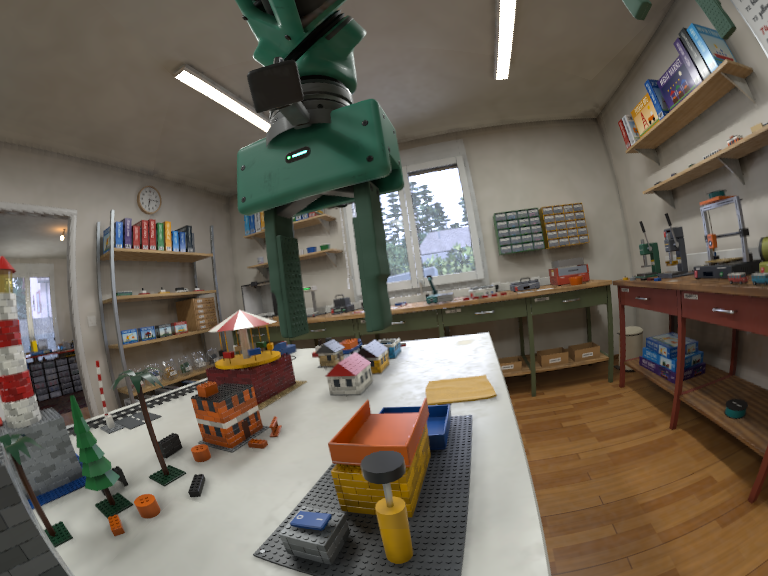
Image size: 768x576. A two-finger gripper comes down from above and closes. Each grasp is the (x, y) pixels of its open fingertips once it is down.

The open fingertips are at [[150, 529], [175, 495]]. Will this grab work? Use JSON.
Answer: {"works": false, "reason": "slips"}

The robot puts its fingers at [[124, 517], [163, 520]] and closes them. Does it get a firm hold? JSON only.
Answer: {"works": false, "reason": "slips"}

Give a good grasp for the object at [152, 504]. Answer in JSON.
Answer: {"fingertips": [[132, 515], [165, 503]]}

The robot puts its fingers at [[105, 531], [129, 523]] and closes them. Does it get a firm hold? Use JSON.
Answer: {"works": true}

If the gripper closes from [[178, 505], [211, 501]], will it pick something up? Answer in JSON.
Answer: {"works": false, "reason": "misses"}

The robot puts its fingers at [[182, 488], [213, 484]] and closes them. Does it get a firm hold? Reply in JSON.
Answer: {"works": true}

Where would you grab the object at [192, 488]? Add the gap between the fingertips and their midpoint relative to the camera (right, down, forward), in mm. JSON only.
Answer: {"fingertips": [[186, 487], [210, 485]], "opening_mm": 38, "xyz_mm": [-257, 275, 306]}

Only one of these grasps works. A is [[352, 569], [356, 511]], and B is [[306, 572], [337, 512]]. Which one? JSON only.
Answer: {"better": "B", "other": "slips"}

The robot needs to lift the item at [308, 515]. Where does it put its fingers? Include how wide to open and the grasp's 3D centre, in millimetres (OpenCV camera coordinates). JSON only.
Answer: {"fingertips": [[311, 566], [350, 518]], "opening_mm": 75, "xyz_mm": [-48, 235, 214]}

